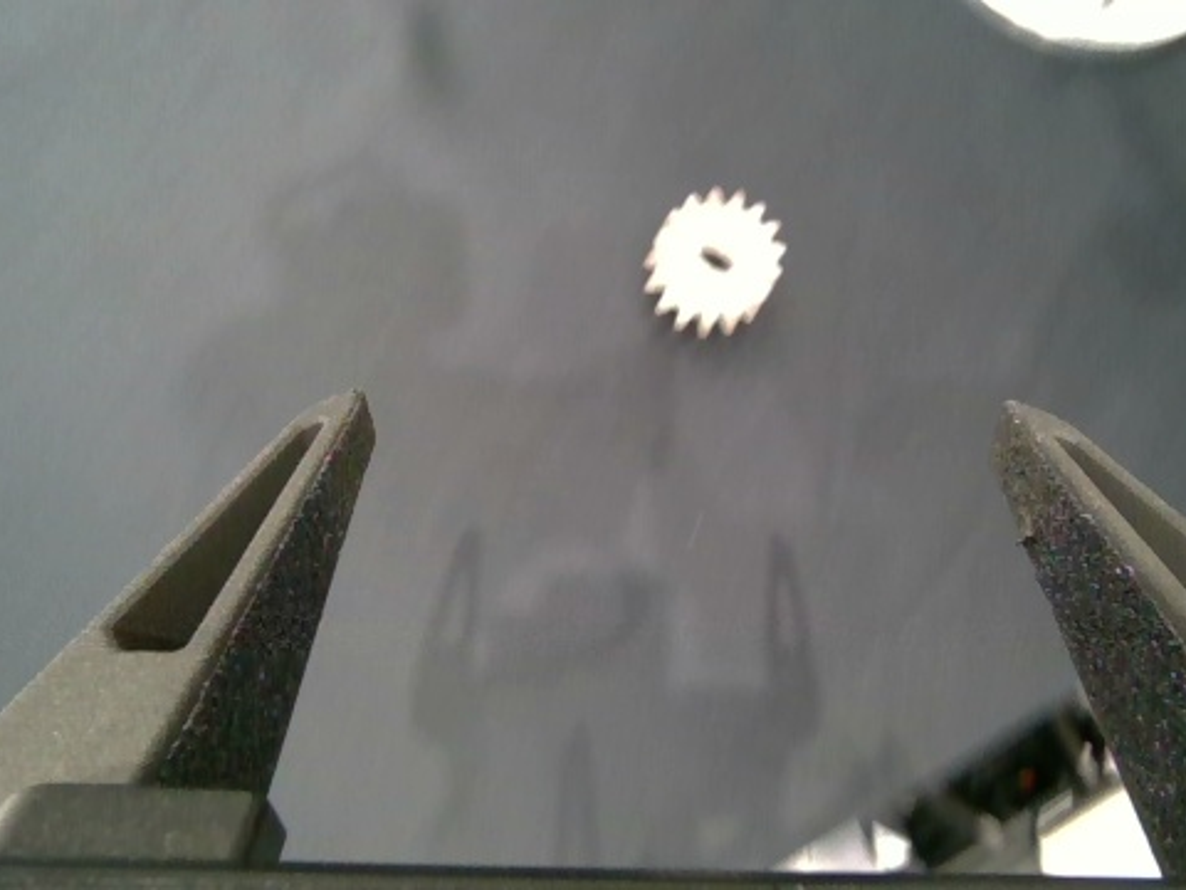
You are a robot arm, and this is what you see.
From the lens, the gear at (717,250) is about 27.0 cm away.
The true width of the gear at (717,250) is 4.2 cm.
